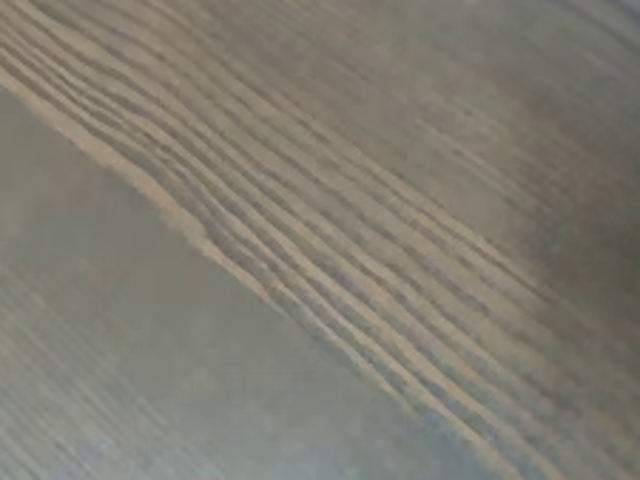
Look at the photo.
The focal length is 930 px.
I'd like to know the distance between the spot at pixel (484, 322) and the spot at pixel (379, 217).
Options: 0.11m | 0.07m
0.07m
how far away is the spot at pixel (487, 12) from the camera in this shot
Options: 0.30m | 0.44m
0.44m
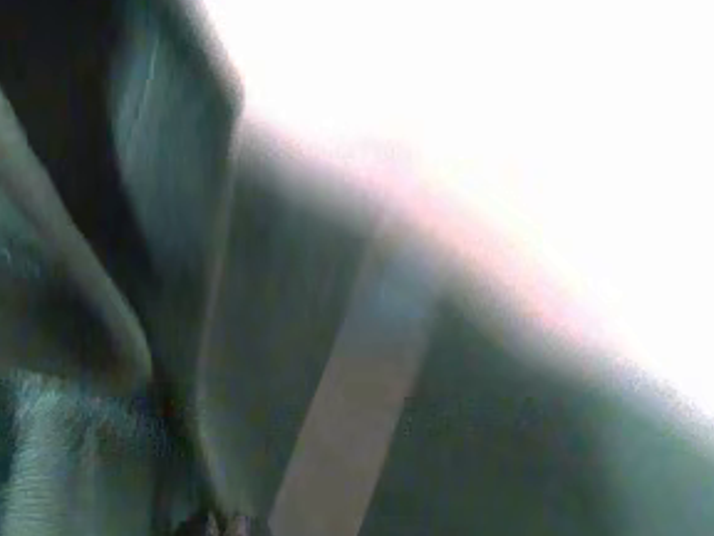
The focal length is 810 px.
I'd like to know the distance between the spot at pixel (511, 254) and the spot at pixel (442, 107).
Options: 0.25m | 0.12m | 0.06m | 0.03m
0.06m
how far away is the spot at pixel (633, 98) from the camera in this shot
Options: 0.88m | 0.36m | 0.57m | 1.37m
0.36m
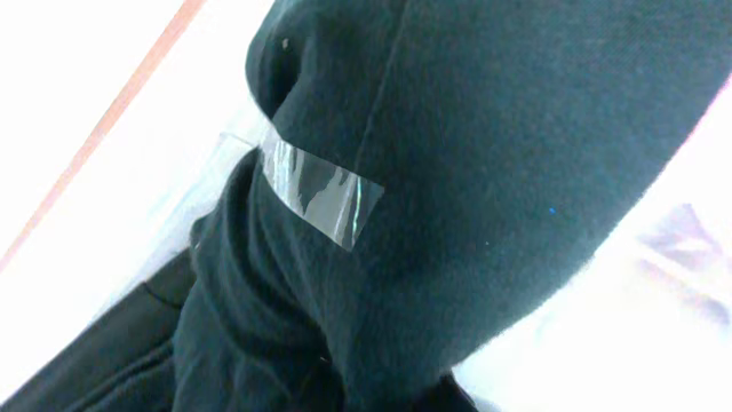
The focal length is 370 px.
I'd like to know the distance between the spot at pixel (697, 293) and the spot at pixel (621, 335). Roughly is fine.
0.04m
how far away is the spot at pixel (360, 323) from the camera in this shot
Options: 0.03m | 0.06m
0.06m
